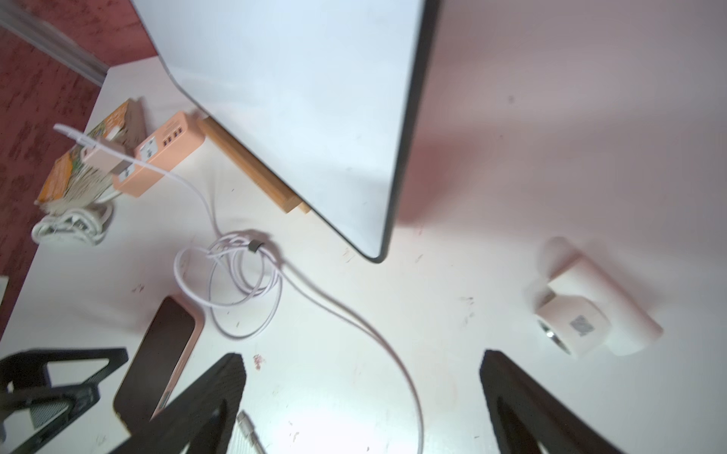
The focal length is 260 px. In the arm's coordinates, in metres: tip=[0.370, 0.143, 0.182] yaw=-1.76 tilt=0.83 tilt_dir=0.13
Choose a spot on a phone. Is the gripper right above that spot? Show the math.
Phone: pixel (175, 328)
Spot straight below the gripper: (416, 332)
Offset right in the image ≈ -0.303 m
Offset up in the image ≈ -0.005 m
Image right, in the arm's axes = (cos(yaw), sin(yaw)) = (cos(-1.76), sin(-1.76)) = (-0.188, -0.982)
Image up, in the arm's axes = (-sin(yaw), cos(yaw)) = (0.982, -0.188)
Move = offset right · image right + offset up · image up = -0.303 · (-0.188, -0.982) + (-0.005) · (0.982, -0.188) = (0.052, 0.298) m
Goal = tip + move = (0.370, 0.143) + (0.052, 0.298) = (0.422, 0.441) m
Distance to move = √(0.052² + 0.298²) = 0.303 m
Lined up (within 0.02 m)? 0.303 ≥ 0.02, so no
